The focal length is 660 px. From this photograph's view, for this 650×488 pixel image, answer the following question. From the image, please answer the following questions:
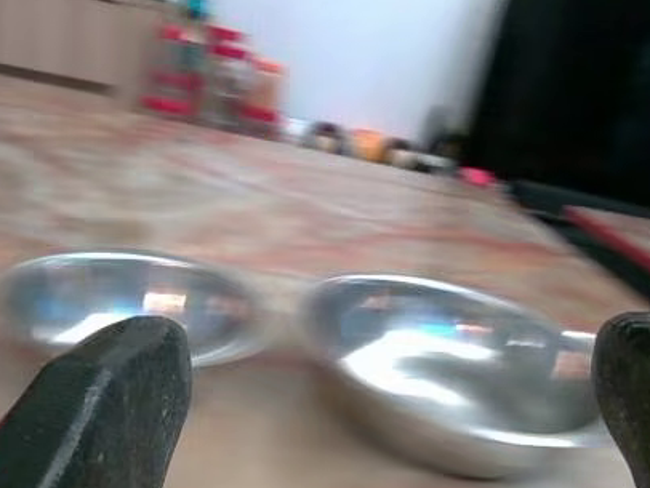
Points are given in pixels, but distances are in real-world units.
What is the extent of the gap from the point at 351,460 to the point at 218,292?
10.9cm

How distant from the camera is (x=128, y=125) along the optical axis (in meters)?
0.87

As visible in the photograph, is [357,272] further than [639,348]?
Yes

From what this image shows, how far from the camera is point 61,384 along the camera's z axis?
0.07 metres

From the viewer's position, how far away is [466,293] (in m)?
0.38

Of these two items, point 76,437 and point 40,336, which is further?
point 40,336

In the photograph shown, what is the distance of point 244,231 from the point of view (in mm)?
550

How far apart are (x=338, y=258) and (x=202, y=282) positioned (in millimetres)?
214

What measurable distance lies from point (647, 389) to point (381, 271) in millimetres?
442

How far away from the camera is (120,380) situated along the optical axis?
0.07m

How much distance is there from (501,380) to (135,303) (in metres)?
0.20

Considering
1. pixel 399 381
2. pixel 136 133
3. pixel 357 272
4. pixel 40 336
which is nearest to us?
pixel 40 336

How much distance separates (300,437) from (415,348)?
0.11 m

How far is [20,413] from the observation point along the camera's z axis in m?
0.07

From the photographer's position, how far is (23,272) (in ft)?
0.94

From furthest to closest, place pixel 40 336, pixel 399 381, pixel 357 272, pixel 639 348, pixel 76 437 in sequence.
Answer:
1. pixel 357 272
2. pixel 399 381
3. pixel 40 336
4. pixel 639 348
5. pixel 76 437

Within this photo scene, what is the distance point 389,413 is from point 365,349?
0.220 ft

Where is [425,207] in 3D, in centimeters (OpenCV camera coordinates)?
(12.3, -4.3, 80.4)

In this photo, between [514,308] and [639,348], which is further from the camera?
[514,308]

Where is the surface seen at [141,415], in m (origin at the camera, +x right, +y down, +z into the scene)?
(-0.022, 0.021, 0.078)

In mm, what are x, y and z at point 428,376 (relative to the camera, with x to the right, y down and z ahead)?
(56, 73, 347)

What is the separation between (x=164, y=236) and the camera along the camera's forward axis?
1.630 feet

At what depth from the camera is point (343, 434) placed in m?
0.28
